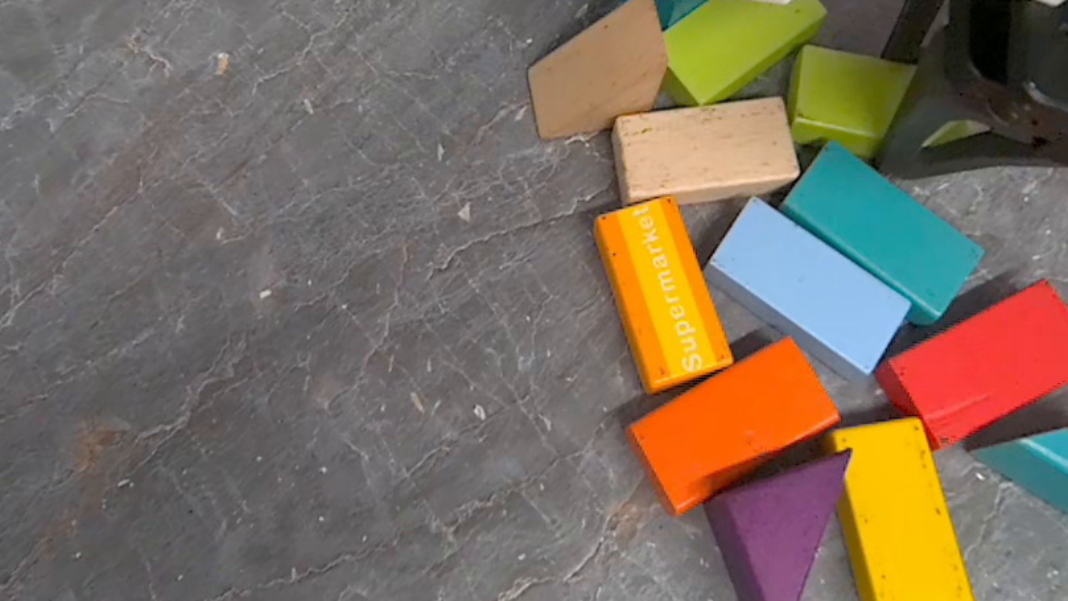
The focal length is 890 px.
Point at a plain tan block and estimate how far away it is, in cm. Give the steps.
Position in the image: (696, 153)
Opposite edges: (615, 164), (791, 142)
Apparent size = sqrt((791 - 615)^2 + (164 - 142)^2) = 177 px
True size: about 6.1 cm
Distance from the camera = focal length * true size / apparent size = 890 * 6.1 / 177 = 30.7 cm
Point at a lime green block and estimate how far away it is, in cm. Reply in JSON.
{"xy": [732, 37], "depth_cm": 32.1}
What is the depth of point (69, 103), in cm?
34.4
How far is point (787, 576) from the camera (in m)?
0.25
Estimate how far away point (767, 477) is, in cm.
26.2
